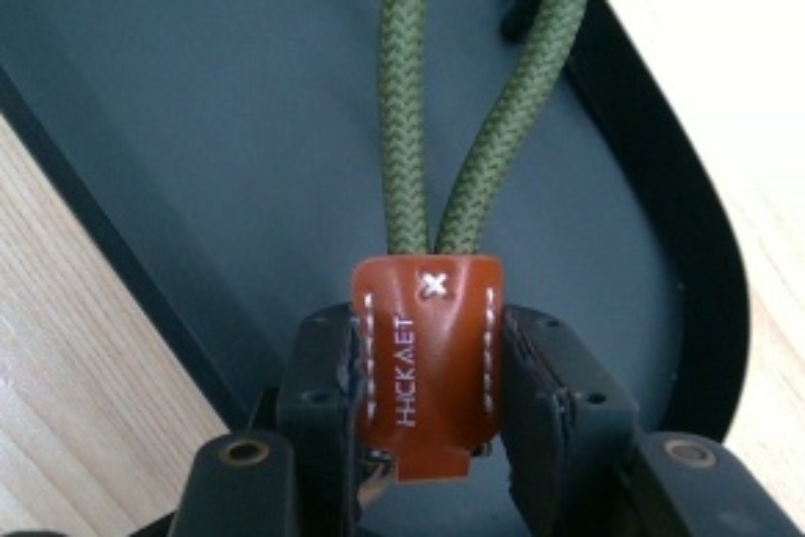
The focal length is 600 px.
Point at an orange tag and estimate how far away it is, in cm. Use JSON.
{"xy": [424, 297], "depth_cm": 9.6}
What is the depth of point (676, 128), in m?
0.173
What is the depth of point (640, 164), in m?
0.193
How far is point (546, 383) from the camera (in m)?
0.080
